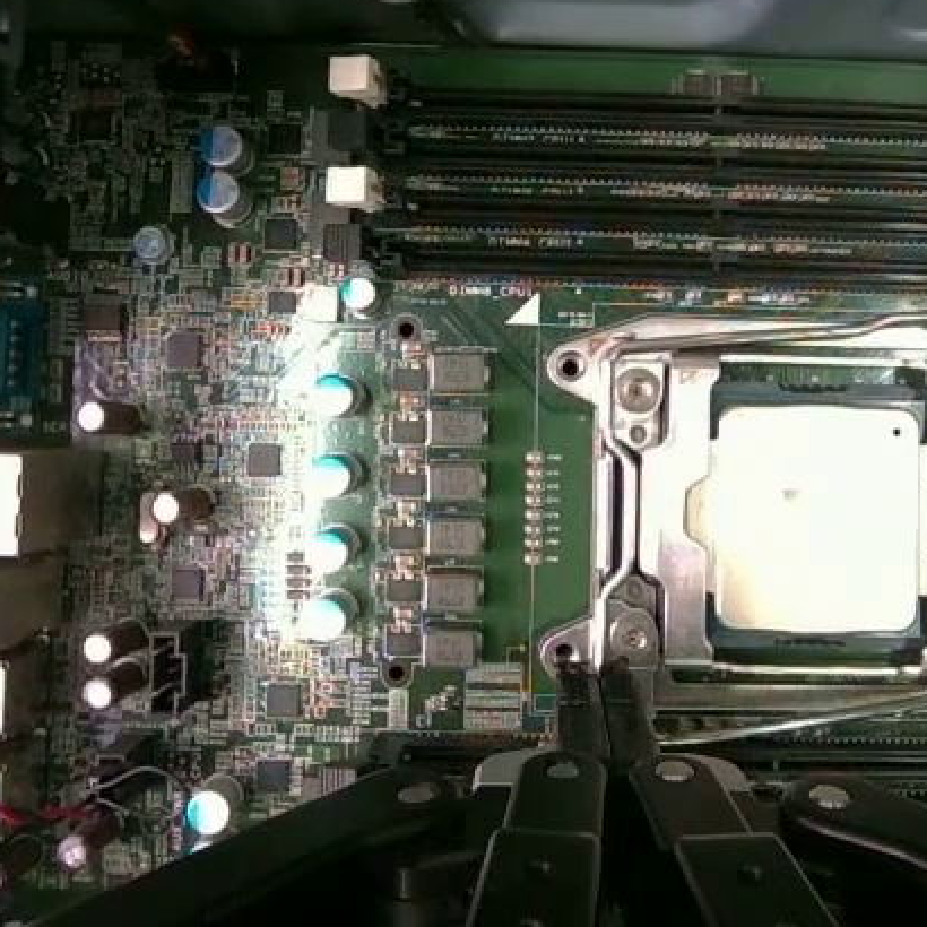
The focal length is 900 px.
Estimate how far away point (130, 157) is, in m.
0.178
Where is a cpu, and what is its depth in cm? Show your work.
Pixel: (821, 514)
Endpoints: (688, 520), (919, 520)
Span in the image = 919 − 688 = 231 px
True span ≈ 4.4 cm
Distance = focal length × true span ÷ span in the image = 900 × 4.4 ÷ 231 = 17.1 cm
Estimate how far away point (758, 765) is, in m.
0.169
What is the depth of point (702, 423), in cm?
17.0
